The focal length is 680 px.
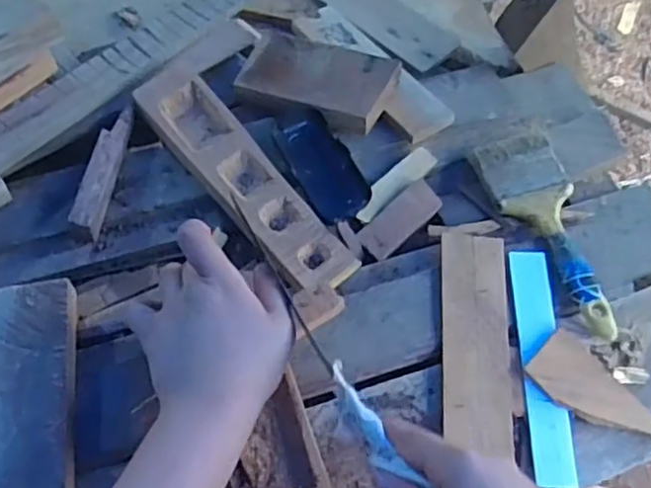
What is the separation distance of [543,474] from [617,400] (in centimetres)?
8.6

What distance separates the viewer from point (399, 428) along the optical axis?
38.5 centimetres

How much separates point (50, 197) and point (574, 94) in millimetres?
521

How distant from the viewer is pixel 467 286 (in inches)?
22.36

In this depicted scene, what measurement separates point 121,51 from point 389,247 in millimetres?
317

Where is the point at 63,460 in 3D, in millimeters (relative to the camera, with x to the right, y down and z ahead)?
(-180, 150, 461)

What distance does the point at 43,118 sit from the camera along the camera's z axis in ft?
1.96

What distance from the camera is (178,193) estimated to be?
0.61 metres

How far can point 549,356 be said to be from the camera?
543mm

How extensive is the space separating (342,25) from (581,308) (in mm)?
378

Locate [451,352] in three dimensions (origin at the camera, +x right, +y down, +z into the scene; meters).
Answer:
(0.098, 0.084, 0.538)

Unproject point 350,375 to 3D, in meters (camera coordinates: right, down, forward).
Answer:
(0.019, 0.103, 0.533)

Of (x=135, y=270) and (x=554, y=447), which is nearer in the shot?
(x=554, y=447)

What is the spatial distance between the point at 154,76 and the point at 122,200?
0.407 ft

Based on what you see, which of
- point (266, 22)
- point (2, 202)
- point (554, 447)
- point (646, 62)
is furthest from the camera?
point (646, 62)

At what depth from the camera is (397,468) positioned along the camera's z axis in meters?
0.39

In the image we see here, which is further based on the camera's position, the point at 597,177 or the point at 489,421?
the point at 597,177

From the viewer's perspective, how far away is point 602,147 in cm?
67.4

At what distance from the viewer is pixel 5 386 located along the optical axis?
48.3 centimetres

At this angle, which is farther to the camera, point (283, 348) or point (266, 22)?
point (266, 22)

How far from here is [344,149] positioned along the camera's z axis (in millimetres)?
617

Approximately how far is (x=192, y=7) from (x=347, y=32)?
0.536 ft

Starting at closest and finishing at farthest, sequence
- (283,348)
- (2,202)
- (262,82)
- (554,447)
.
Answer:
(283,348)
(554,447)
(2,202)
(262,82)
